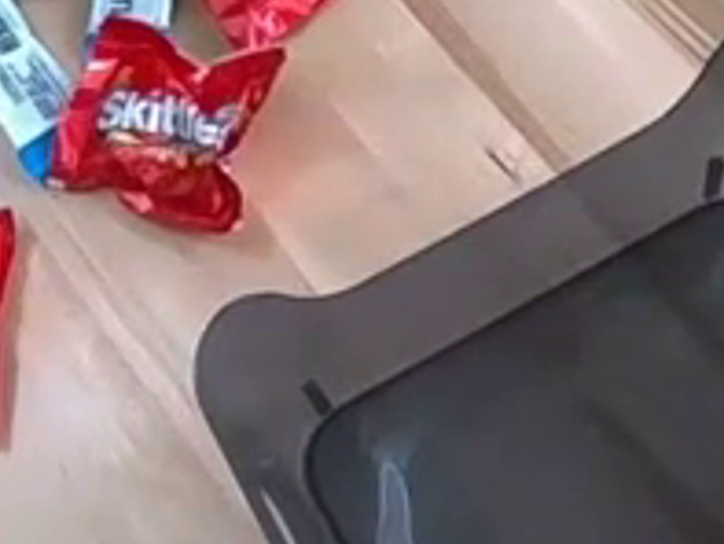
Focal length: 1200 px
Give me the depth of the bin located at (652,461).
35.7 centimeters.
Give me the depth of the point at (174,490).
37.6 centimeters.
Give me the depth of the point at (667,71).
41.5 centimeters.
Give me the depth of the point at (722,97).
33.9 centimeters.
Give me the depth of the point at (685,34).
42.0 centimeters.
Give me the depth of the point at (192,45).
44.7 centimeters.
